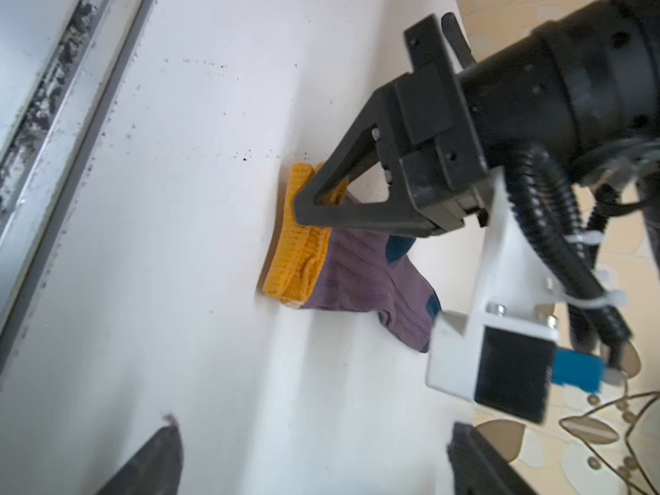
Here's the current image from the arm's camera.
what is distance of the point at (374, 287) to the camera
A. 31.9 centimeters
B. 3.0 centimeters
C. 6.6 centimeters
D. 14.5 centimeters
A.
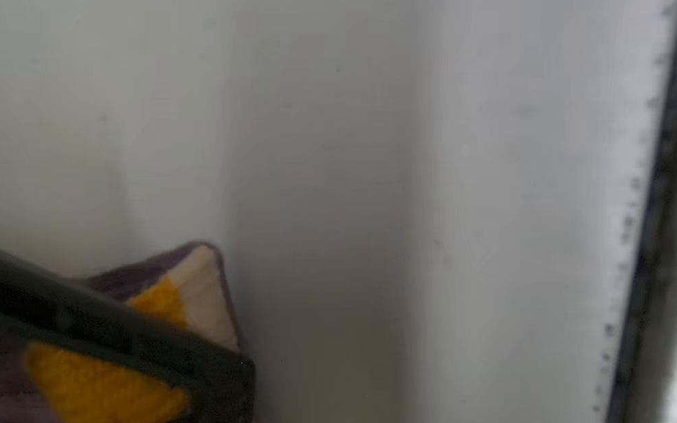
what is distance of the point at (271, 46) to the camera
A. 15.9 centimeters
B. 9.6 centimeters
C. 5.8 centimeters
B.
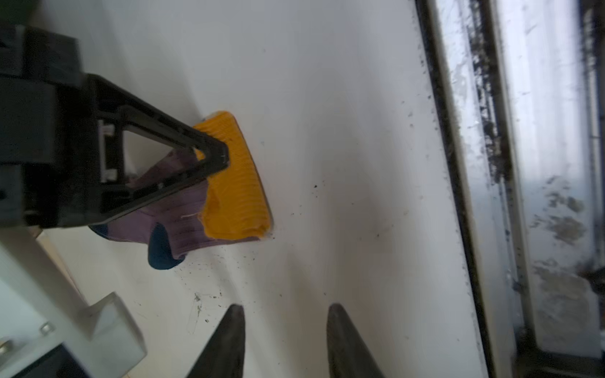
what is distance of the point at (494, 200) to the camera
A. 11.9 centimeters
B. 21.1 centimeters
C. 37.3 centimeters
A.
